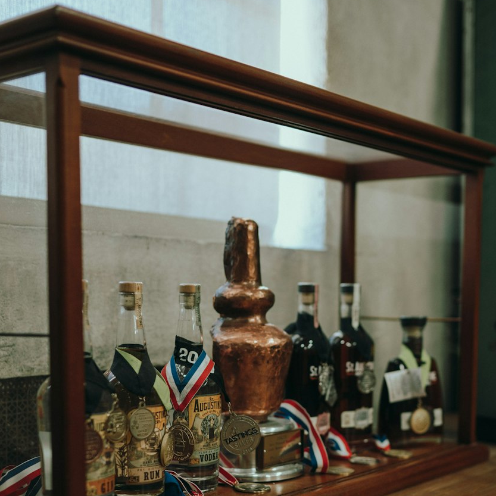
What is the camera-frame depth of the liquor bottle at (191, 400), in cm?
100.3
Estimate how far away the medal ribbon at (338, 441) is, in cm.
127.6
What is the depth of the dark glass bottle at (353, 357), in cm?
133.5
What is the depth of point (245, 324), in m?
1.104
